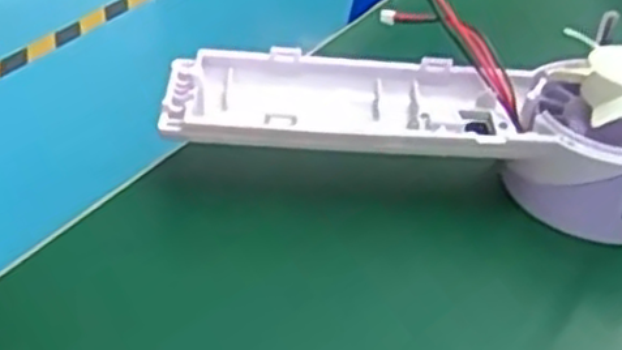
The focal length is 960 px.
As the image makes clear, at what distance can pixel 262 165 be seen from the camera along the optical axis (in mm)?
310

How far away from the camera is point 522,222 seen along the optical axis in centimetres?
30.5

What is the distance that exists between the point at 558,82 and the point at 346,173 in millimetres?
78

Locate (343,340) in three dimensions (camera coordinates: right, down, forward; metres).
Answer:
(0.011, 0.056, 0.324)

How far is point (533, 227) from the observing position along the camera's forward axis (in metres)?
0.304

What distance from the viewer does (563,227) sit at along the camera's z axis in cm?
30.7

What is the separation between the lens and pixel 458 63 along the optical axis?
0.312 m

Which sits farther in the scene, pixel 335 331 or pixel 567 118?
pixel 335 331

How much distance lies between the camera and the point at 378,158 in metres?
0.297

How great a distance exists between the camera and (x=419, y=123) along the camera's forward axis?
0.299 metres

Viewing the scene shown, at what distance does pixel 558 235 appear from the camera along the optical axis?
30.2 centimetres

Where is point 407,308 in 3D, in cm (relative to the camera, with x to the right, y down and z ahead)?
(3.2, 4.4, 31.6)

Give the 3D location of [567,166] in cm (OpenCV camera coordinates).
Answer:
(7.9, -0.3, 29.1)

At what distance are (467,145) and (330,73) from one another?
0.057m

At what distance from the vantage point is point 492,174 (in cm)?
30.9

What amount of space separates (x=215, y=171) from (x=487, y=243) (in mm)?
91

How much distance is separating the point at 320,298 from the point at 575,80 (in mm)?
111

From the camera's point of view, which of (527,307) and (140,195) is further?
(140,195)

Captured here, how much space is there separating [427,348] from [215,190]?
8.8 centimetres
